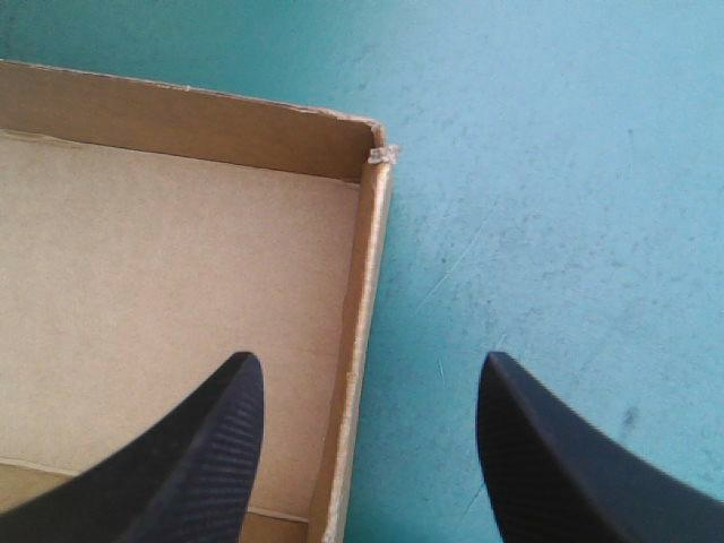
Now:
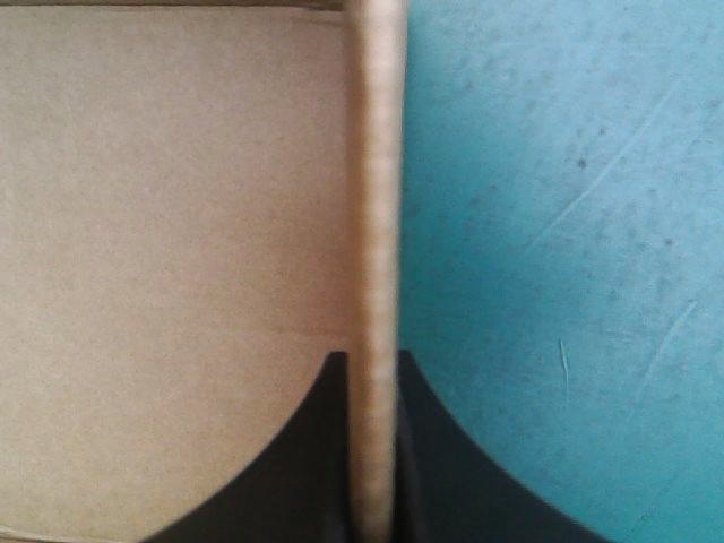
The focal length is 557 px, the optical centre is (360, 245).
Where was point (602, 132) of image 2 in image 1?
[452, 245]
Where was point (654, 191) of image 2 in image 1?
[479, 275]
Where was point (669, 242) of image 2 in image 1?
[489, 301]
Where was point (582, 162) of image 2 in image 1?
[443, 260]
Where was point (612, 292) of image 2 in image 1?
[463, 329]
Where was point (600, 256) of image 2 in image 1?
[456, 309]
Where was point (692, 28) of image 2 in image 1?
[490, 198]
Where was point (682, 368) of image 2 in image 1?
hidden
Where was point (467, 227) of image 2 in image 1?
[387, 294]
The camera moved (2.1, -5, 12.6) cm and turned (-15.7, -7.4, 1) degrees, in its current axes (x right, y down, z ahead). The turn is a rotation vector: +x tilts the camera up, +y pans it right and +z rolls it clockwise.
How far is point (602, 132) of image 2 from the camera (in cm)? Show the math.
In image 1: (452, 245)
Lens distortion: small
Without the rotation = (452, 245) rotated by (15.7, 7.4, -1) degrees = (532, 83)
Disparity in x = 532 − 602 = -70 px
Pixels from centre = 532 − 360 = 172 px
Depth = (focal length × move right − pixels from centre × move ahead) / disparity = (557 × 2.1 − 172 × 12.6) / (-70) = (1169.7 − 2167.2) / (-70) = -997.5 / (-70) = 14.2 cm
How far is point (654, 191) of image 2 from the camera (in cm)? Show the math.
In image 1: (479, 275)
Lens distortion: small
Without the rotation = (479, 275) rotated by (15.7, 7.4, -1) degrees = (560, 115)
Disparity in x = 560 − 654 = -94 px
Pixels from centre = 560 − 360 = 200 px
Depth = (focal length × move right − pixels from centre × move ahead) / disparity = (557 × 2.1 − 200 × 12.6) / (-94) = (1169.7 − 2520) / (-94) = -1350.3 / (-94) = 14.4 cm
